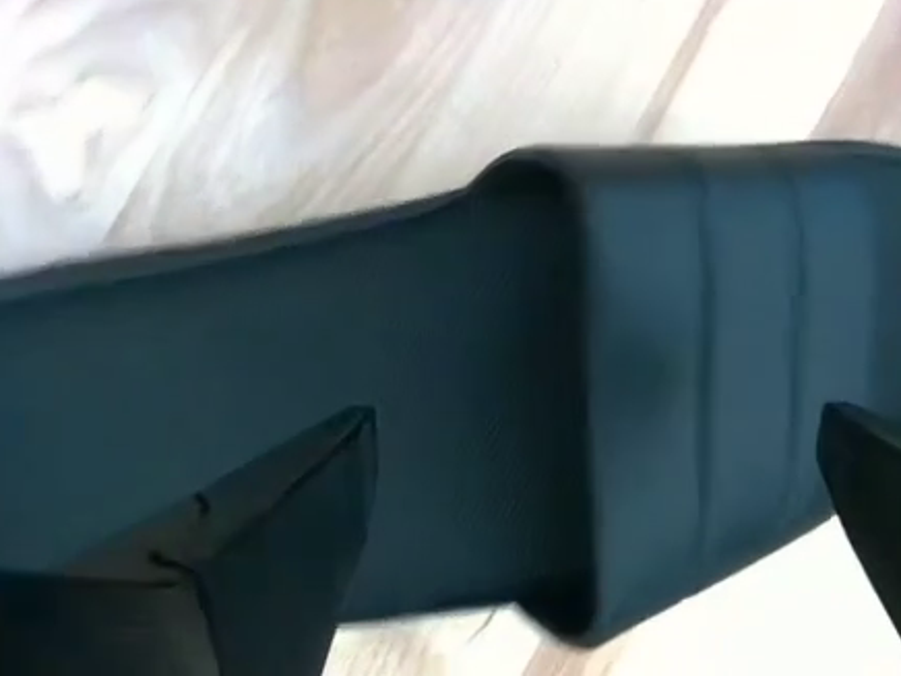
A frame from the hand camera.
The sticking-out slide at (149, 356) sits 101 millimeters from the gripper's fingertips.
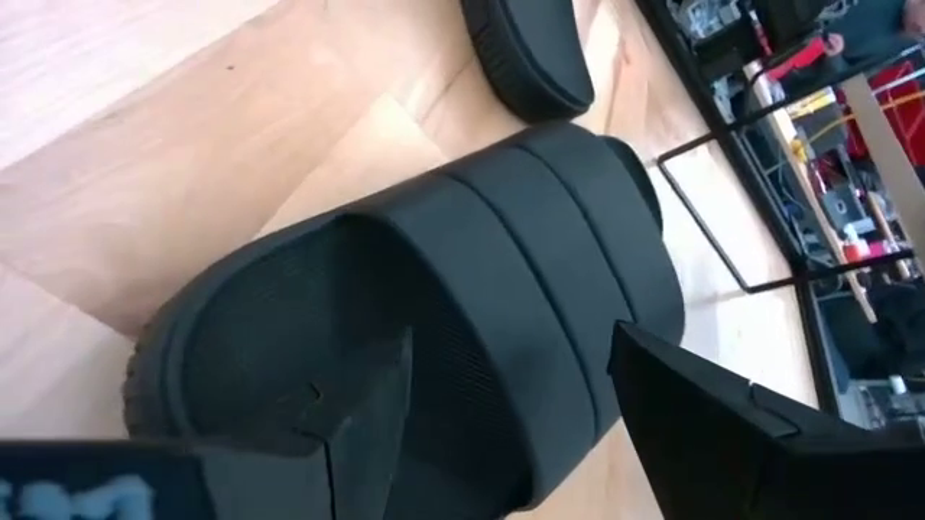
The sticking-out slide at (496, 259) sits 22 millimeters from the gripper's fingertips.
